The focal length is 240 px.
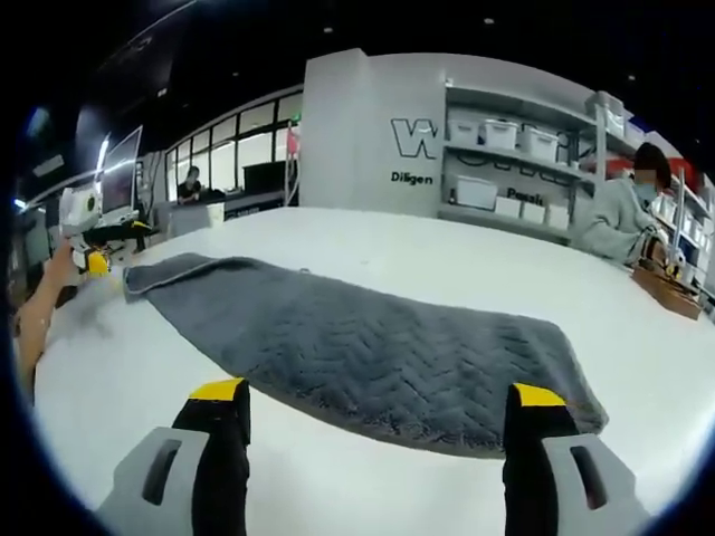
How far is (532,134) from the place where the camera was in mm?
1306

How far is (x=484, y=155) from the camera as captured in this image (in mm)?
2028

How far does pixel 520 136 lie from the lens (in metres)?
1.47

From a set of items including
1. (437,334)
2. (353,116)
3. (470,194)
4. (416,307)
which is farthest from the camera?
(353,116)

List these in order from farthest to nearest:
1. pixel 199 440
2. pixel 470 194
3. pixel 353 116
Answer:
1. pixel 353 116
2. pixel 470 194
3. pixel 199 440

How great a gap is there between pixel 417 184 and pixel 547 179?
1503mm

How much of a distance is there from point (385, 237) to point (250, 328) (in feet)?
1.43

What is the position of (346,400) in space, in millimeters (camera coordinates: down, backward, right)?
(83, -146, -16)

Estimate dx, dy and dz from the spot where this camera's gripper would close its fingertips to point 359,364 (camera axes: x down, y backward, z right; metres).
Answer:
(0.014, -0.054, -0.020)

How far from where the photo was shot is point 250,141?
11.113 feet

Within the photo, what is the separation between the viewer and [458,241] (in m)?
0.59

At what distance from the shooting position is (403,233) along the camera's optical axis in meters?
0.63

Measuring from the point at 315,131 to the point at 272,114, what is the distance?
1565 mm

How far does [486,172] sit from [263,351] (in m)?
2.60

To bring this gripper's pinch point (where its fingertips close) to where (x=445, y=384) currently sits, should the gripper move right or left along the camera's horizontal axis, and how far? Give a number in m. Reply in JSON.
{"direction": "right", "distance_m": 0.046}

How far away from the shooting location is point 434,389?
16.0 cm

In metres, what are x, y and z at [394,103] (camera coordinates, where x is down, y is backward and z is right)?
(-1.967, -2.111, 0.275)

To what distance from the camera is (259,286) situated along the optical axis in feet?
0.95

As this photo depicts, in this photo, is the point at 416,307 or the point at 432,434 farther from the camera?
the point at 416,307

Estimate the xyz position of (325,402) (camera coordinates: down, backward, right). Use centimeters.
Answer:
(8.5, -14.4, -3.0)

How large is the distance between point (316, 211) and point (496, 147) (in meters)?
1.54

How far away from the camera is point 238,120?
3266 mm

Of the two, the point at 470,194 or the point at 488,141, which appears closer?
the point at 488,141

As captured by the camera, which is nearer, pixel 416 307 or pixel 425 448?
pixel 425 448

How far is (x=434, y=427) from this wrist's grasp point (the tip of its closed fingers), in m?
0.05

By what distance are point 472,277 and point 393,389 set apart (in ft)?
0.91

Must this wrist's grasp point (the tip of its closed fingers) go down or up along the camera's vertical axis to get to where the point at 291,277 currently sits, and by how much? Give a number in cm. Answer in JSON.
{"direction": "up", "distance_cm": 5.7}
